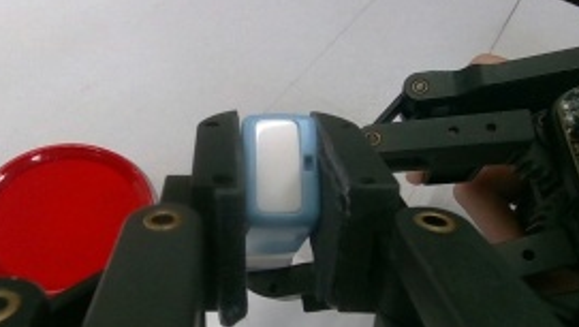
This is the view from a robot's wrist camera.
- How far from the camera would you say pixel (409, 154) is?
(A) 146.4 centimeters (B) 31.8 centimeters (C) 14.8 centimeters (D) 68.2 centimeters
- C
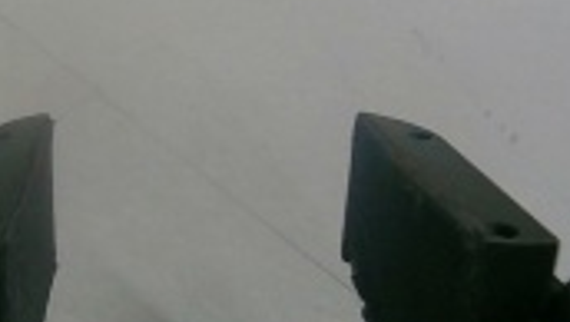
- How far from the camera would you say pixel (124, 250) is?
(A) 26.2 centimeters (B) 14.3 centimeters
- B
